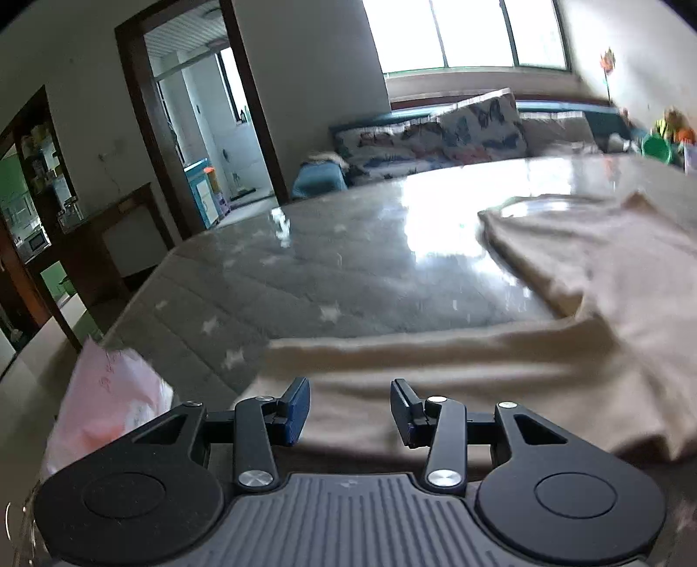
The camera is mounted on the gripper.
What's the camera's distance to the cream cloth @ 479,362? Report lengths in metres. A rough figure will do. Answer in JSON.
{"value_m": 0.19}

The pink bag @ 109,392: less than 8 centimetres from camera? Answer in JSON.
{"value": false}

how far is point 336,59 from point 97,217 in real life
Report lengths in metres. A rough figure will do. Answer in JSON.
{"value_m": 1.70}

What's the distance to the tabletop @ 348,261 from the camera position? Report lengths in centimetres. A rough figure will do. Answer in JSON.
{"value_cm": 34}

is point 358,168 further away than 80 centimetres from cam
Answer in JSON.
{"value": true}

